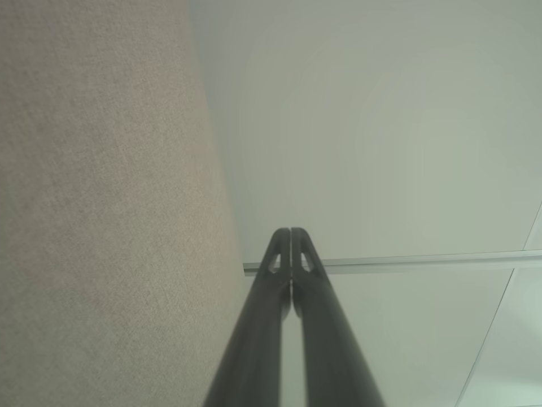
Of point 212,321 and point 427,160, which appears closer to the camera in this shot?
point 212,321

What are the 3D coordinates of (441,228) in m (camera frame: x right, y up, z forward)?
(0.391, -0.057, 0.613)

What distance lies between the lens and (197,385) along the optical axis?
12.31 inches

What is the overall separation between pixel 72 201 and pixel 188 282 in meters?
0.161

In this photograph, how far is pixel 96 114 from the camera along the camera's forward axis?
177mm

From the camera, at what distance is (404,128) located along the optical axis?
1.768ft

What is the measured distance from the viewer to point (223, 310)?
41.0 centimetres

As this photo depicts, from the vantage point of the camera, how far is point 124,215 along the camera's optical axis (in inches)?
7.90

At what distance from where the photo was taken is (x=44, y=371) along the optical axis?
0.492 ft

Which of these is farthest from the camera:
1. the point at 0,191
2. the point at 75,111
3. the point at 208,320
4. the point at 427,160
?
the point at 427,160

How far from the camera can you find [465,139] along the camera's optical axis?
0.526 meters

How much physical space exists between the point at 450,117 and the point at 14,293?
25.24 inches

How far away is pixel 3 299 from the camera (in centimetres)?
13.1

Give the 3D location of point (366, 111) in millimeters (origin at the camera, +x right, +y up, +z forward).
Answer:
(190, 184, 542)

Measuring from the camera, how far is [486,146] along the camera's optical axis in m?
0.523

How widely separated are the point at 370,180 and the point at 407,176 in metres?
0.077

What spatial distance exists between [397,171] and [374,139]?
0.087 meters

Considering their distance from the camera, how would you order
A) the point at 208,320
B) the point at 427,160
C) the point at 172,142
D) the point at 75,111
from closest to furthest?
the point at 75,111, the point at 172,142, the point at 208,320, the point at 427,160

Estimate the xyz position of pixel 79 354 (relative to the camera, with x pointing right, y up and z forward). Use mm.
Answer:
(-112, -88, 169)

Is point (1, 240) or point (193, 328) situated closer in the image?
point (1, 240)

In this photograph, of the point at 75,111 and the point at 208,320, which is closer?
the point at 75,111

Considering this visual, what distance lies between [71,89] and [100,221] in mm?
79

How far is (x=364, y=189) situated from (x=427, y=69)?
26.3 cm
